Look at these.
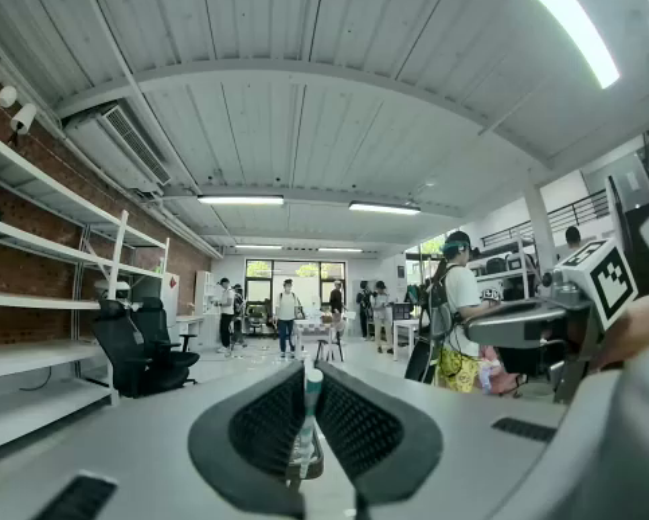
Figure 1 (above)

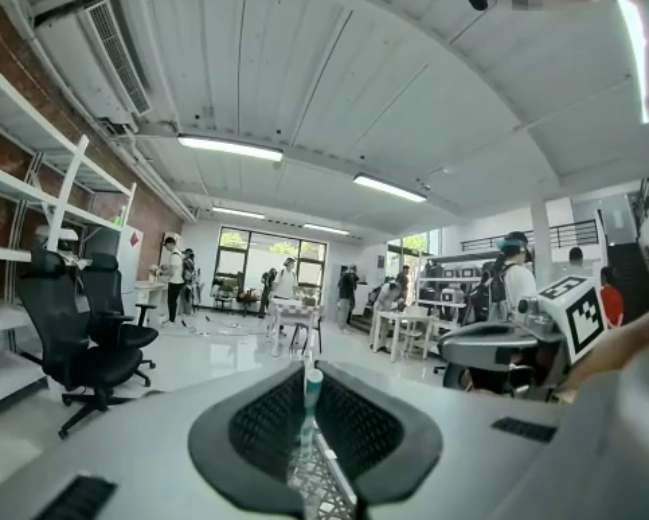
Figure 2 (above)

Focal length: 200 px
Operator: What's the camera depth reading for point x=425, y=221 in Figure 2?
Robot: 14 feet
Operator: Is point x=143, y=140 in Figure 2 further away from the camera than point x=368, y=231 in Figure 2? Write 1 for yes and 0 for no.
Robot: 0
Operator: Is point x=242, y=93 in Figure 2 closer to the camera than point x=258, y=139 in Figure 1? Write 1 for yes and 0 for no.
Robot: 1
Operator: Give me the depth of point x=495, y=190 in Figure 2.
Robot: 9 feet
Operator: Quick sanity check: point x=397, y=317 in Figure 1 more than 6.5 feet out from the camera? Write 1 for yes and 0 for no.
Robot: 1
